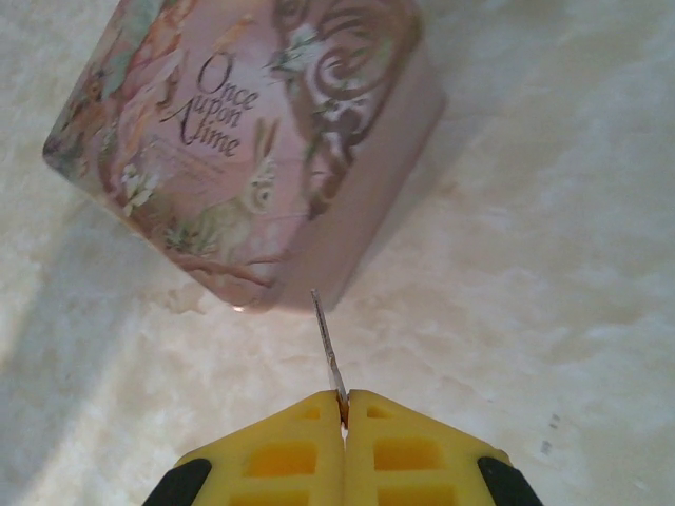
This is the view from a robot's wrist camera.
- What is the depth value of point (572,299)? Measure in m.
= 0.220
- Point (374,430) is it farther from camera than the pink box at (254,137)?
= No.
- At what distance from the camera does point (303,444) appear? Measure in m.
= 0.071
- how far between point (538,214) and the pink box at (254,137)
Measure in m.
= 0.165
